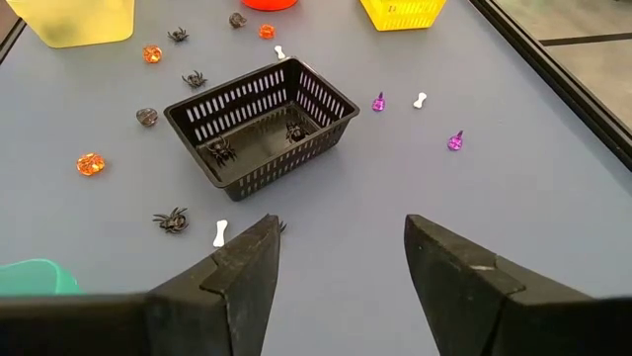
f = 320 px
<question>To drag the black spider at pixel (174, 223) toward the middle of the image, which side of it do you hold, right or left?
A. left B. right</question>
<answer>B</answer>
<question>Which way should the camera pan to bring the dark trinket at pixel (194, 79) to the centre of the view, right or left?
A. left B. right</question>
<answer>A</answer>
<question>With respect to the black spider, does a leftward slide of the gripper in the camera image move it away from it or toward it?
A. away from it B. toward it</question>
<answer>B</answer>
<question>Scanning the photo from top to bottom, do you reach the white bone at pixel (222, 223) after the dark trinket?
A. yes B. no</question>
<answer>A</answer>
